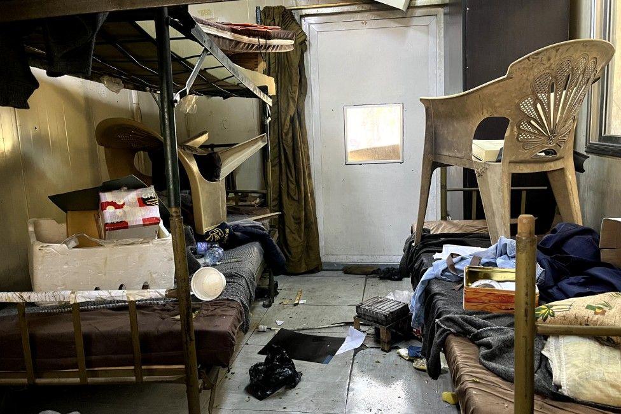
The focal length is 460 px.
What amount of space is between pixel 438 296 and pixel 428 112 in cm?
116

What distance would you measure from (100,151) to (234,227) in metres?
1.21

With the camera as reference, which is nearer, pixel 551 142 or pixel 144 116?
pixel 551 142

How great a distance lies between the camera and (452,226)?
10.5 feet

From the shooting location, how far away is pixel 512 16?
129 inches

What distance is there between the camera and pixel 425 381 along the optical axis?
103 inches

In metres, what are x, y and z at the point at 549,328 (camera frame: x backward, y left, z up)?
(-1.03, -0.53, -0.27)

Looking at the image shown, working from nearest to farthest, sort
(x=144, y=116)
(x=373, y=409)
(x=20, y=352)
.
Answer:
(x=20, y=352) → (x=373, y=409) → (x=144, y=116)

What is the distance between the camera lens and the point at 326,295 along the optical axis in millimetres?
4117

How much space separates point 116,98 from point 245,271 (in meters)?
2.13

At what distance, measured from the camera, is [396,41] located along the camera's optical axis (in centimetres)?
455

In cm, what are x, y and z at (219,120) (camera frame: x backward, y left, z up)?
(-485, 95, 91)

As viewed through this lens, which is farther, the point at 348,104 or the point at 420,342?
the point at 348,104

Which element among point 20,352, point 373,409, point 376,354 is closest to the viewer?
point 20,352

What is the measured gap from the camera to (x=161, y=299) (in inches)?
80.5

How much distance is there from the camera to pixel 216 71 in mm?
3145

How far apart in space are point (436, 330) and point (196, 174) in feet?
5.98

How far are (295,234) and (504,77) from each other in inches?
119

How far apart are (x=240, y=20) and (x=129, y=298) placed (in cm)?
357

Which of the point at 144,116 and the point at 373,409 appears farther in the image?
the point at 144,116

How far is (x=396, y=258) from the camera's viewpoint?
191 inches

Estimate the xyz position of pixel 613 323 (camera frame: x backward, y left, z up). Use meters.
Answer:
(-1.32, -0.86, -0.33)

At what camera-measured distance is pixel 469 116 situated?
229cm
